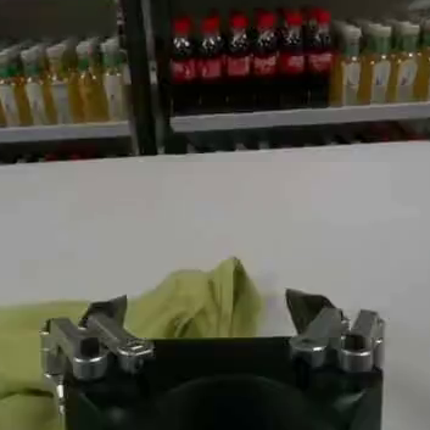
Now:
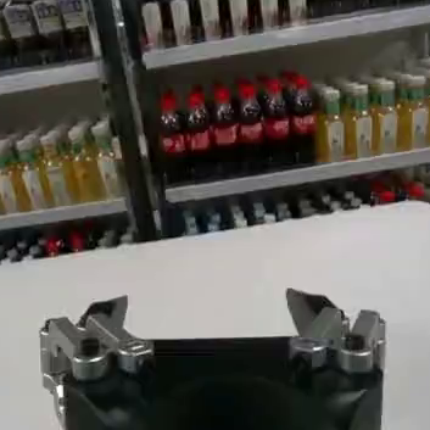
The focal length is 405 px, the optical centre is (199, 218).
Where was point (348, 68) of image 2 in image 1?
[373, 11]
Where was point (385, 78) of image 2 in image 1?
[410, 22]
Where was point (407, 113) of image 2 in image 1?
[427, 62]
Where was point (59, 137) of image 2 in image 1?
[66, 50]
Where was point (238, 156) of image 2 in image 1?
[248, 90]
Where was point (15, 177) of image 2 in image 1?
[18, 89]
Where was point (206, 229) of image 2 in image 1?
hidden
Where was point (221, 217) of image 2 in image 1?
hidden
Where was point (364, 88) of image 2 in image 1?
[388, 30]
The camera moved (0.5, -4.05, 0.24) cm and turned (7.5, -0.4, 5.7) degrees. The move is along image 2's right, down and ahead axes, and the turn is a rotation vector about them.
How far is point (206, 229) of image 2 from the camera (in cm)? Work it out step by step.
Match in image 1: hidden, so can't triangulate
Depth ~ 126.9 cm
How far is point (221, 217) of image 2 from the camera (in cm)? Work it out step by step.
Match in image 1: hidden, so can't triangulate
Depth ~ 128.8 cm
